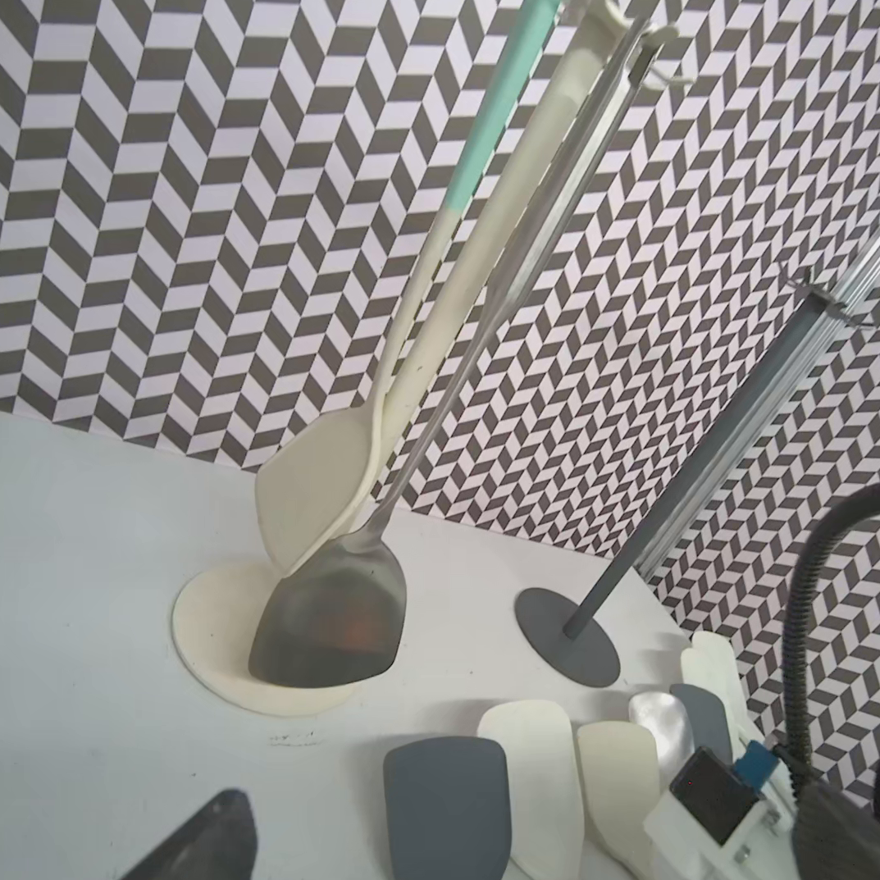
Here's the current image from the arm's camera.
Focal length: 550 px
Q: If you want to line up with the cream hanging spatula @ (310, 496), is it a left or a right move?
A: Left
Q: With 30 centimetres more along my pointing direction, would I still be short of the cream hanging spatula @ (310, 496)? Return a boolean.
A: False
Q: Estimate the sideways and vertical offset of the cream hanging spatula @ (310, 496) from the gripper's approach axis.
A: Left: 10.9 centimetres / down: 7.1 centimetres
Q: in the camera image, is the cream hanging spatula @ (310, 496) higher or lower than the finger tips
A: Higher
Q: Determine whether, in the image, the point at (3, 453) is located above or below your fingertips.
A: Above
